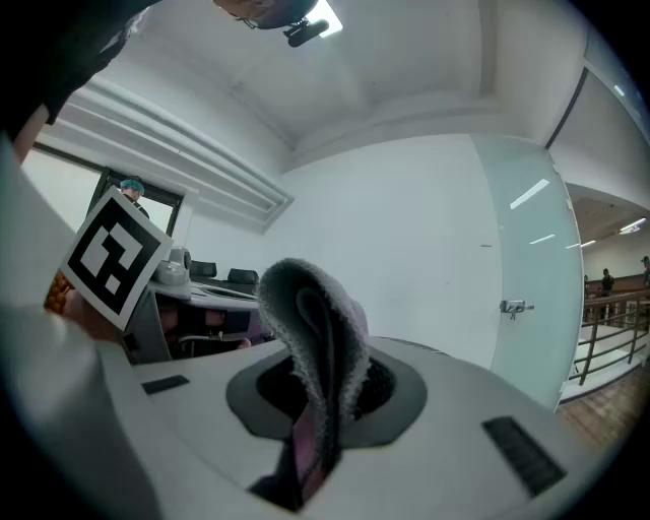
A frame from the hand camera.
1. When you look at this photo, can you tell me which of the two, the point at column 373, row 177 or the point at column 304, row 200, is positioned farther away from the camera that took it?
point at column 304, row 200
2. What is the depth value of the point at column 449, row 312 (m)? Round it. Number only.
0.9
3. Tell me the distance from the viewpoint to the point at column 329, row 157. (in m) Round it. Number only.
1.6
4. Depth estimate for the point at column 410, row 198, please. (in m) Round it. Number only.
1.1
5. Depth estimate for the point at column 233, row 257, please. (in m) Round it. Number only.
1.6
